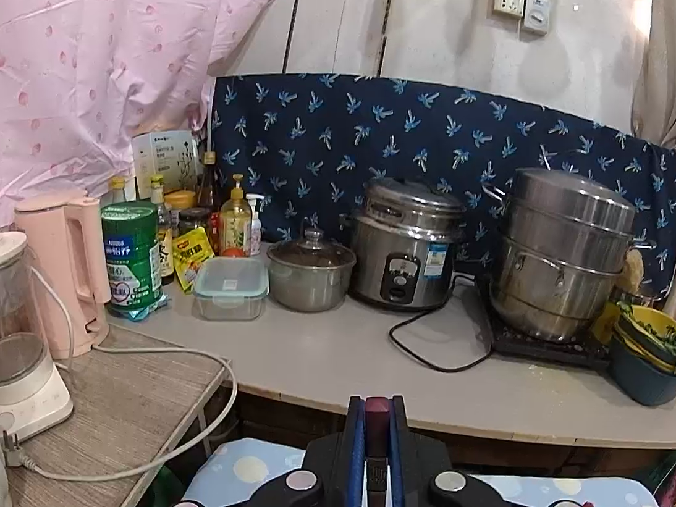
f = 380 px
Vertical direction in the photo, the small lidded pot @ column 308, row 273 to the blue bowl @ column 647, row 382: down.
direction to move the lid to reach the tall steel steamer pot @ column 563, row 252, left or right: right
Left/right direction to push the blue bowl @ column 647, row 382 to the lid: left.
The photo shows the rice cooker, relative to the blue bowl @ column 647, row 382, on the left.
